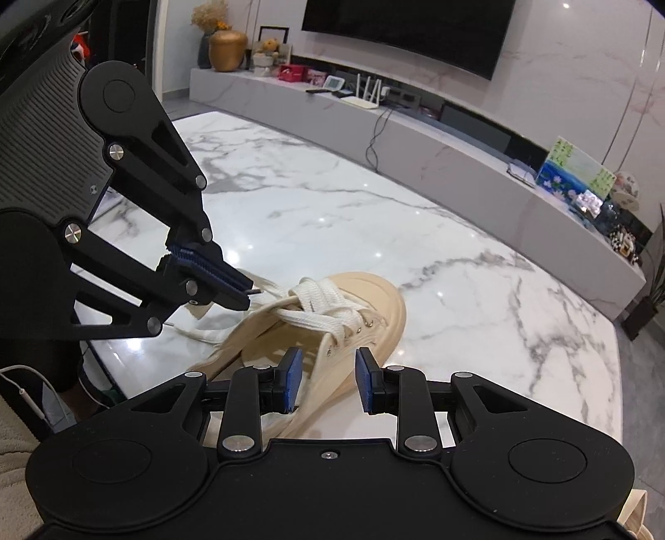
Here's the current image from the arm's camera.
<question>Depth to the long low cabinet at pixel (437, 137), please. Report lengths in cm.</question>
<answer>131.8 centimeters</answer>
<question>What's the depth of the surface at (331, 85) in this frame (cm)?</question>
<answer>164.2 centimeters</answer>
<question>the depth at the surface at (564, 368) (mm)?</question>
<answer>329 millimeters</answer>
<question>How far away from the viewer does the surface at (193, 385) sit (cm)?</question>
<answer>8.5 centimeters</answer>
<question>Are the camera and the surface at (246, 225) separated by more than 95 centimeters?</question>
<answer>No</answer>
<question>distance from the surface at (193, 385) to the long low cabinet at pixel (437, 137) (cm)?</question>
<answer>152.8 centimeters</answer>
